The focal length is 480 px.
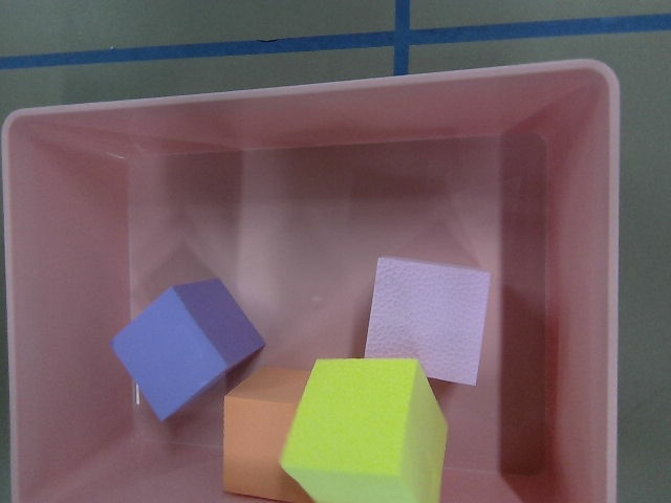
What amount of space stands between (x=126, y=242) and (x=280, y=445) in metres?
0.20

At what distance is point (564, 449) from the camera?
0.28 m

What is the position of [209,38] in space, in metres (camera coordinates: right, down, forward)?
(-0.094, -0.156, 0.357)

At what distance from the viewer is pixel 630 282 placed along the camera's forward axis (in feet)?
0.98

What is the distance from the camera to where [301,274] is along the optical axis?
1.131 feet

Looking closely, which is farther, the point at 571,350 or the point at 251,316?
the point at 251,316

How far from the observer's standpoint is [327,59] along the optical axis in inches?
13.29

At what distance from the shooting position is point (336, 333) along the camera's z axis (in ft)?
1.12

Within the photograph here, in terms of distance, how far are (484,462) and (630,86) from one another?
0.26 m

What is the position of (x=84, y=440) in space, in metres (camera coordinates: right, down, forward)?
(-0.174, 0.133, 0.335)

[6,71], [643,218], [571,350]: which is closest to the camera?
[571,350]

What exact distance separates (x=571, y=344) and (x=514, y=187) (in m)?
0.10

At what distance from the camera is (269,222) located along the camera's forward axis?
0.35m

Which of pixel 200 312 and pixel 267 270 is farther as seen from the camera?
pixel 267 270

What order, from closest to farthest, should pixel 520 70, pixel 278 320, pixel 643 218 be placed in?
1. pixel 520 70
2. pixel 643 218
3. pixel 278 320

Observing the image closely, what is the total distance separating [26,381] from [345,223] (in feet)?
0.73

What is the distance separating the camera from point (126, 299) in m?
0.38

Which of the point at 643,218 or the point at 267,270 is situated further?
the point at 267,270

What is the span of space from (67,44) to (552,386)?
17.22 inches

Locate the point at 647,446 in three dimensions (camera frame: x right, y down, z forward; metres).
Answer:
(0.195, 0.124, 0.301)

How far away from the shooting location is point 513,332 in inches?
12.36

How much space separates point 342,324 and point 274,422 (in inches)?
3.30

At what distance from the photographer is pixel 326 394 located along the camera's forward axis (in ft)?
0.78
